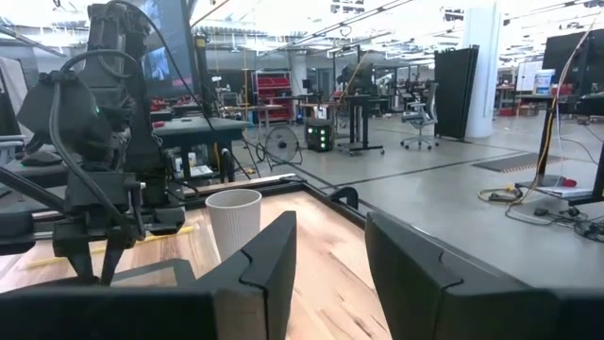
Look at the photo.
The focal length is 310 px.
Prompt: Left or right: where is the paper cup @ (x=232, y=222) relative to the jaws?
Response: left

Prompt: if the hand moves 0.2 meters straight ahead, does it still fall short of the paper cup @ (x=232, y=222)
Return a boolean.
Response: true

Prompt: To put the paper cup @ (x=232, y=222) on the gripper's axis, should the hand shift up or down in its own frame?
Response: down

